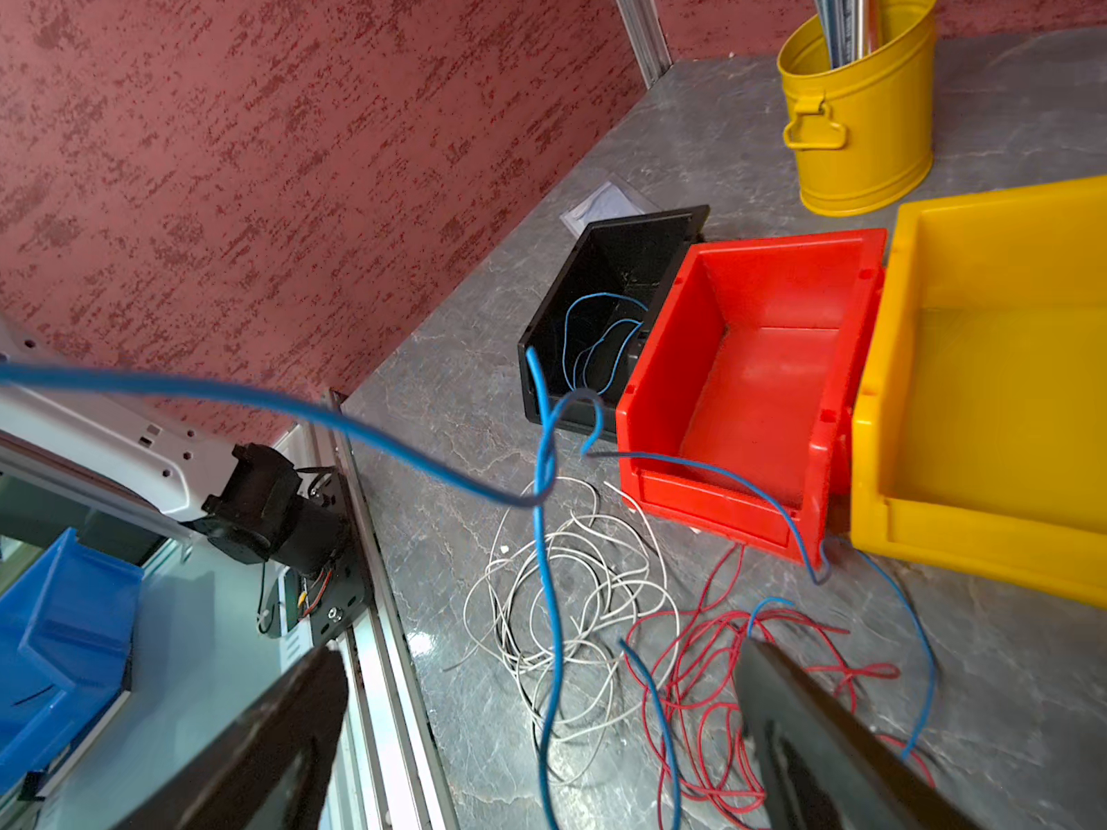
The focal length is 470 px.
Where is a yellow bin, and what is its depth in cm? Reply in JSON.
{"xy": [858, 111], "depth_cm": 32.4}
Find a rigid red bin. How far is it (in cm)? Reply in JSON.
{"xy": [738, 396], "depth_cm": 34.7}
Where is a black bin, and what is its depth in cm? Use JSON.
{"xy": [627, 252], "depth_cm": 43.9}
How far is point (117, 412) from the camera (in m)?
0.348
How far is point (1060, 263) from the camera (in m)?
0.247
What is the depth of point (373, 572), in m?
0.467
